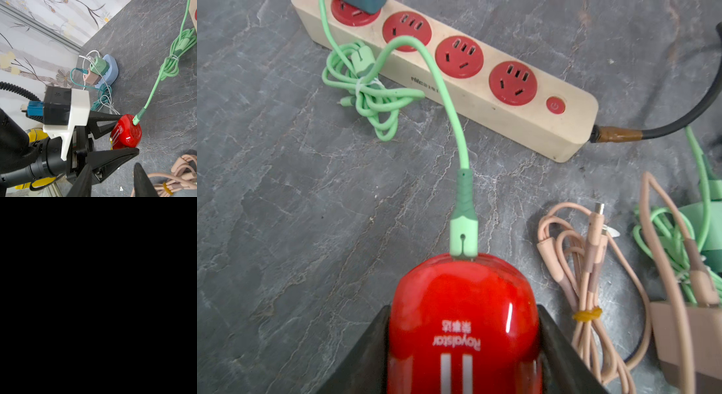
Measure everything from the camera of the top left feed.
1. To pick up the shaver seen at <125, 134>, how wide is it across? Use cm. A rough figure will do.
5 centimeters.
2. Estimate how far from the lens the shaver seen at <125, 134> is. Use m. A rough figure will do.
0.17 meters.
